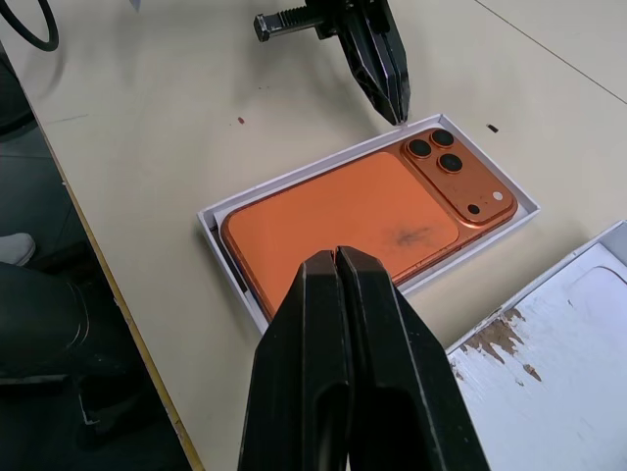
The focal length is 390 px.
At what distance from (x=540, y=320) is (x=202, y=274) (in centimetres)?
19.9

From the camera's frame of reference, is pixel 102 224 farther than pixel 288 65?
No

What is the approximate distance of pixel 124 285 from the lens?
0.740 feet

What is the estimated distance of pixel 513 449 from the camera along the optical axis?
0.612ft

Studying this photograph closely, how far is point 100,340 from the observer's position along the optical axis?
0.43 m

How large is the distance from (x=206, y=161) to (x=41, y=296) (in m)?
0.23

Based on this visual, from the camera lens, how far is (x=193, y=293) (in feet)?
0.74

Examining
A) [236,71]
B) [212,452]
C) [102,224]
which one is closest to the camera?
[212,452]

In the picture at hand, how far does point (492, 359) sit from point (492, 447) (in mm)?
43

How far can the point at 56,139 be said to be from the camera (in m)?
0.28

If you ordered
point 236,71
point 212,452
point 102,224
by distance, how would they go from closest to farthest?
point 212,452, point 102,224, point 236,71

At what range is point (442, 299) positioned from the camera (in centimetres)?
22.7

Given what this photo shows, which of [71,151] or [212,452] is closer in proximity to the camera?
[212,452]

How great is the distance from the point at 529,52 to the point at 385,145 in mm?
217

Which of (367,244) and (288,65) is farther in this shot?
(288,65)

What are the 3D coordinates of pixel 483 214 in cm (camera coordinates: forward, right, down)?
(23.6, 10.7, -1.3)

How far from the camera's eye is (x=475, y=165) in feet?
0.84

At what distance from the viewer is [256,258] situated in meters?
0.21

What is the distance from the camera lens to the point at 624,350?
0.703 ft

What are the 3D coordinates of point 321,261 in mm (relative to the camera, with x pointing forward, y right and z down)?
(86, 3, 6)

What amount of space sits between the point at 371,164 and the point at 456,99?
0.13 metres

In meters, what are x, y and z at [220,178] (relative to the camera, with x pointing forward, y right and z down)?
(0.268, -0.060, -0.039)

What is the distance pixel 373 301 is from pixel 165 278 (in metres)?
0.19
